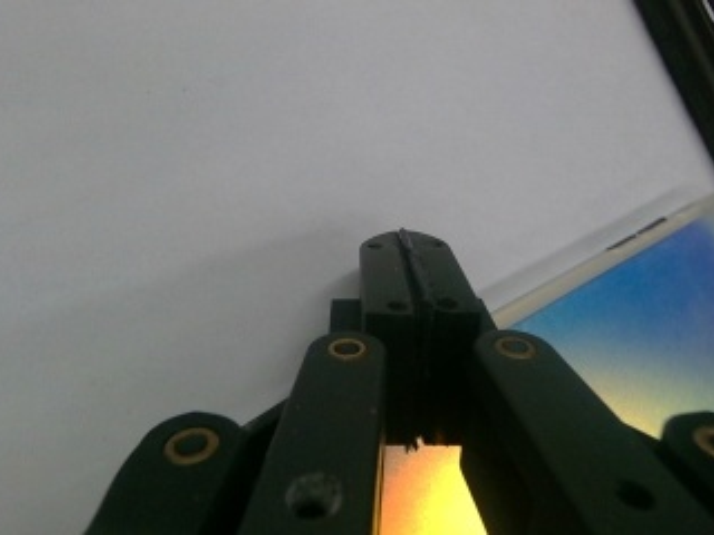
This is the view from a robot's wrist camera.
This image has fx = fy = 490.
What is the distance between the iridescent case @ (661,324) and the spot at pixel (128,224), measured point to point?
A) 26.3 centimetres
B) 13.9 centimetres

B)

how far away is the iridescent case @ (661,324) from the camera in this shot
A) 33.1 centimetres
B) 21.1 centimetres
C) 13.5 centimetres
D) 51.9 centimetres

C)

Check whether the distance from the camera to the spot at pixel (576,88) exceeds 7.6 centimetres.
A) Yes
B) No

A)

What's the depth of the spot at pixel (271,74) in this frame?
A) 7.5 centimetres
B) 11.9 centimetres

B)

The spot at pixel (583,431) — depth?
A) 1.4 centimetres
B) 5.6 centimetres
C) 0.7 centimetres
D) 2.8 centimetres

B)

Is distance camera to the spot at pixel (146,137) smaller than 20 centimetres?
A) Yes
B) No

A)

